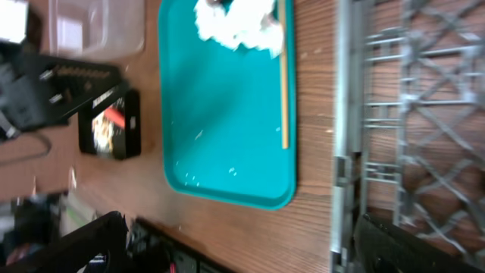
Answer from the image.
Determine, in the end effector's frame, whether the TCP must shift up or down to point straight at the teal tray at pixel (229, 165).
down
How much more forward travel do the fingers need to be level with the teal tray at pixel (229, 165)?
30.3 centimetres
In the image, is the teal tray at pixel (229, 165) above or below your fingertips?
above
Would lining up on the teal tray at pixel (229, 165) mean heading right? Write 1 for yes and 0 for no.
0
